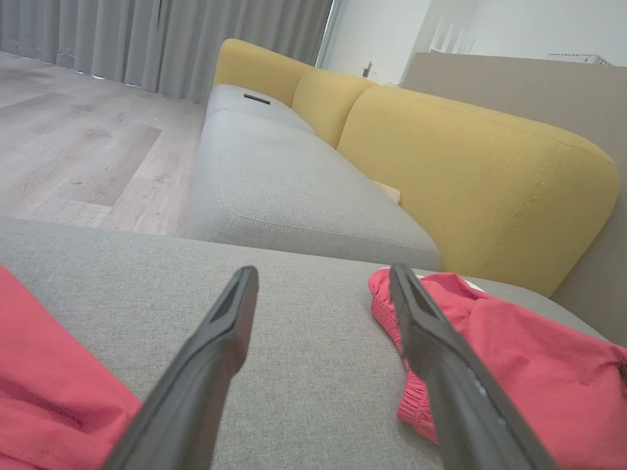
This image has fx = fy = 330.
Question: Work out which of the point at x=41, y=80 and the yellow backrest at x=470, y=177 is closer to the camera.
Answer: yellow backrest at x=470, y=177

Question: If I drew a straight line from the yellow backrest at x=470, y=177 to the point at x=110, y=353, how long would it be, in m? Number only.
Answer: 0.84

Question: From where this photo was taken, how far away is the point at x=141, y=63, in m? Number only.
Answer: 3.14

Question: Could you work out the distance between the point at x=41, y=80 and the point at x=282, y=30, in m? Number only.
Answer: 2.10

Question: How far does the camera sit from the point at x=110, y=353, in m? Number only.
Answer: 0.23

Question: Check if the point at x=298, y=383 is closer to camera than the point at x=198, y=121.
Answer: Yes.

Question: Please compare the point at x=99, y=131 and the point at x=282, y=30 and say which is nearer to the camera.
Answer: point at x=99, y=131

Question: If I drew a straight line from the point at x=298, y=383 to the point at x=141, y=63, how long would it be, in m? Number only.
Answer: 3.72

